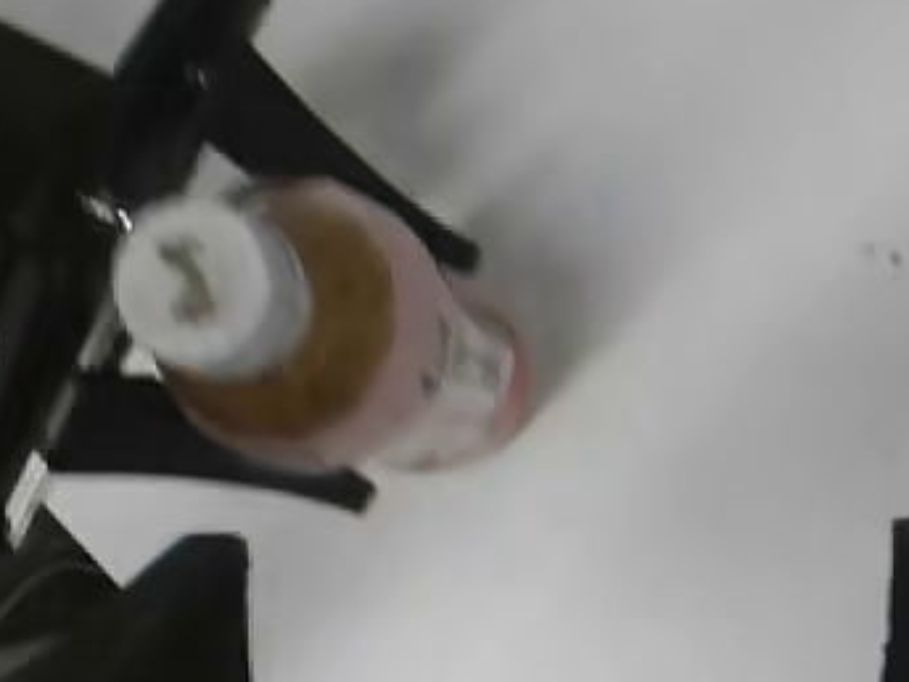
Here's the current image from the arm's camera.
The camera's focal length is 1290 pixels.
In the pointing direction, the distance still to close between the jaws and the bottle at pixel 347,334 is one hundred forty-three millimetres.
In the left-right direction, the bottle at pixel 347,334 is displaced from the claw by forty-three millimetres left.
